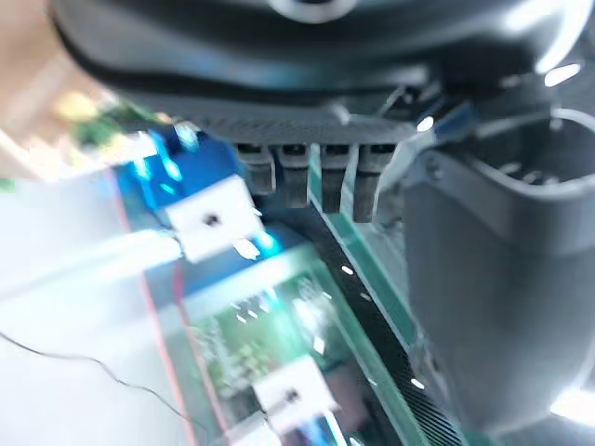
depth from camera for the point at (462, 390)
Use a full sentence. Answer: The depth of the point at (462, 390) is 8.1 cm.
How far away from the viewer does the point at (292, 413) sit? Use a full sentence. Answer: The range from the camera to the point at (292, 413) is 135.5 cm.
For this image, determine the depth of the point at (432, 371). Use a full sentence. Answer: Along the camera's viewing axis, the point at (432, 371) is 8.9 cm out.
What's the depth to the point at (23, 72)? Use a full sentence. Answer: The point at (23, 72) lies at roughly 29.9 cm from the camera.
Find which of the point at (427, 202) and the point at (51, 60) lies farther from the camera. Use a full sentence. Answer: Of the point at (427, 202) and the point at (51, 60), the one with the larger depth is the point at (51, 60).
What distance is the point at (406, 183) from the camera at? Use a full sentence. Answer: The distance from the camera to the point at (406, 183) is 7.5 cm.
